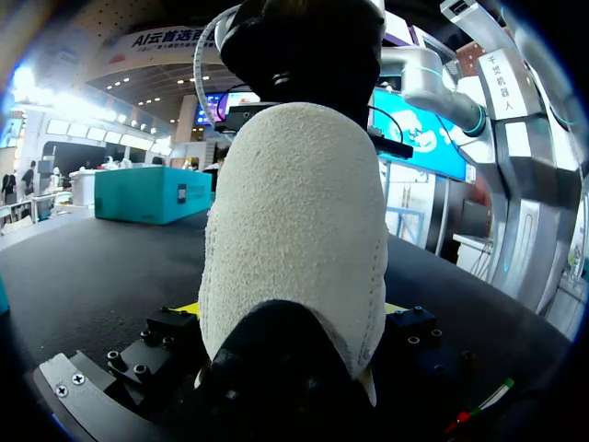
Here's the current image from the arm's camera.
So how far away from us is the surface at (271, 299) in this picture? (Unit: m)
Estimated at 0.052 m.

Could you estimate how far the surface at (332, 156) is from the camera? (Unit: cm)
The surface at (332, 156) sits about 6.2 cm away.

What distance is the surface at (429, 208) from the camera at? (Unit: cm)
I'd estimate 174.3 cm.

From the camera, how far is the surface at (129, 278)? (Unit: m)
I'd estimate 0.155 m.

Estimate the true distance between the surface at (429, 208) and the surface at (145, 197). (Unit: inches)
Approximately 90.5 in.

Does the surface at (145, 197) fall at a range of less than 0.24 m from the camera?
No

